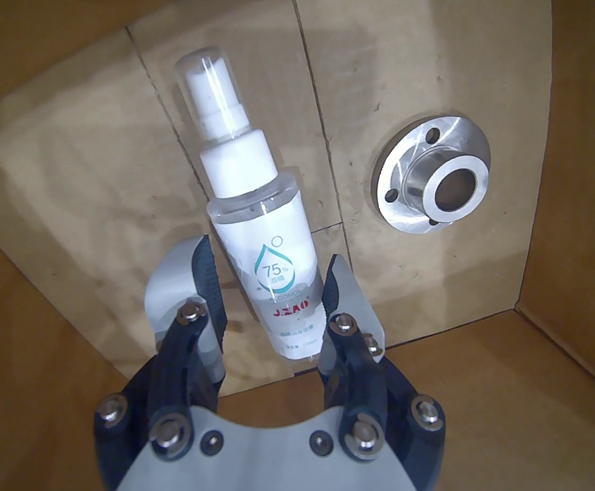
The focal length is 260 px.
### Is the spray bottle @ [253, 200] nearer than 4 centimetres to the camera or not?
no

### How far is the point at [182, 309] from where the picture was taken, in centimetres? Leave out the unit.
9

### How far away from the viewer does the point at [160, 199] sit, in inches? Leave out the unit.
5

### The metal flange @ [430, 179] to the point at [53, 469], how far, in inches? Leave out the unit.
9

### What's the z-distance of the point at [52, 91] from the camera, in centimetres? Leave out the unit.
11

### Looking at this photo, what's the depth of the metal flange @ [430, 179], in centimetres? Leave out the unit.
13

